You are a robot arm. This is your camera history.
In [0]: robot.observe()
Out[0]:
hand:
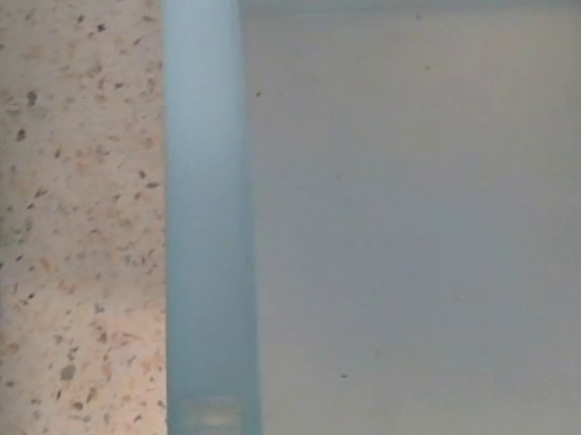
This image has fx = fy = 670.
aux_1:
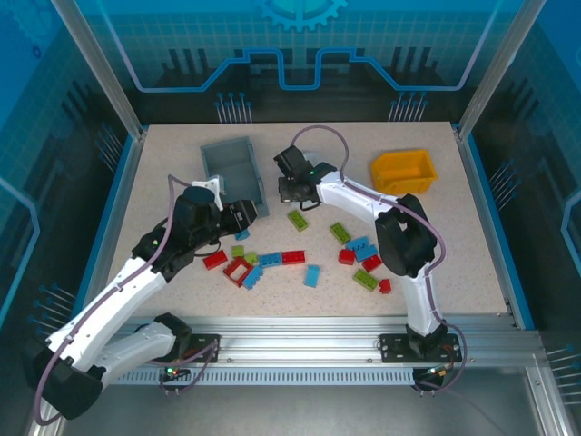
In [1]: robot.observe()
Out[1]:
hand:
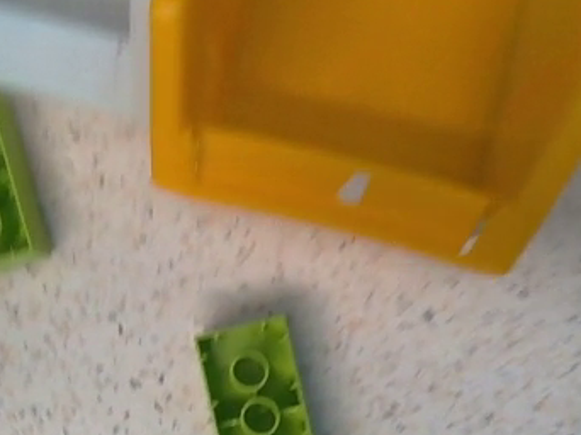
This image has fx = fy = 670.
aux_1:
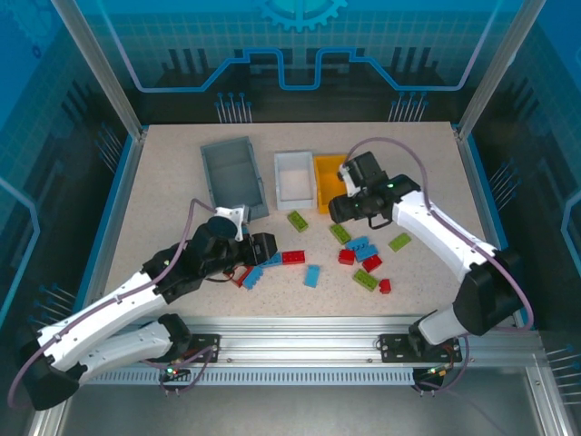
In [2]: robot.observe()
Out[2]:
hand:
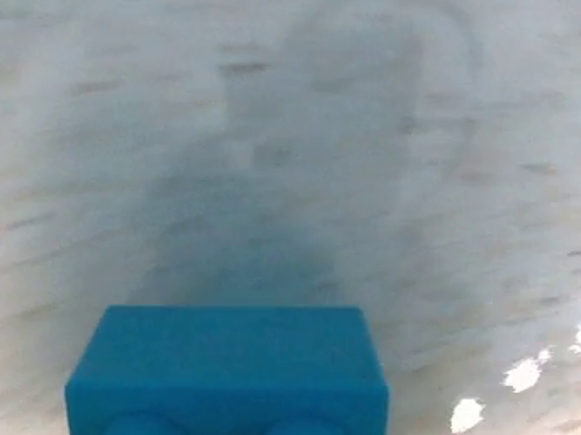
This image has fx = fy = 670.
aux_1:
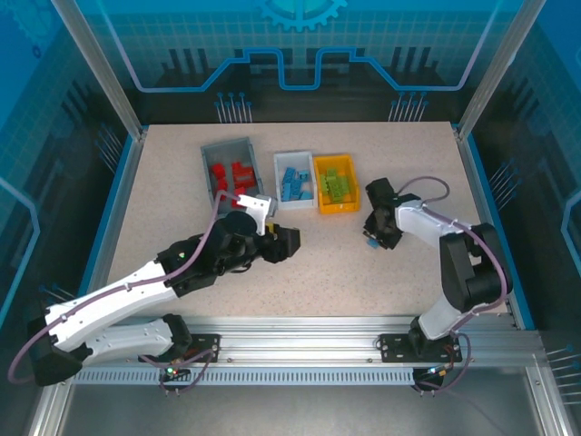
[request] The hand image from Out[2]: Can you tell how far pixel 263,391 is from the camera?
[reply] About 2.4 inches.
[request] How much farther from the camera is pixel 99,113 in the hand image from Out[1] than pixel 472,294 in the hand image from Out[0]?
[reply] 3.0 inches.
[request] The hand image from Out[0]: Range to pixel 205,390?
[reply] About 2.5 inches.
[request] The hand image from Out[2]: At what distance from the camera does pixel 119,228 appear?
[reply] About 4.0 inches.
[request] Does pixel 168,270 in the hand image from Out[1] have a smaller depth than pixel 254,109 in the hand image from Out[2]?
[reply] No.
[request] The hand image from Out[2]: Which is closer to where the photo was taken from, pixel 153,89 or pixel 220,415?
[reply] Pixel 220,415.
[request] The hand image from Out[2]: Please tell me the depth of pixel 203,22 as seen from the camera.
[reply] About 3.8 inches.
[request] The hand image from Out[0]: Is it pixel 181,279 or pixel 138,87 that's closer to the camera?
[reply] Pixel 181,279.
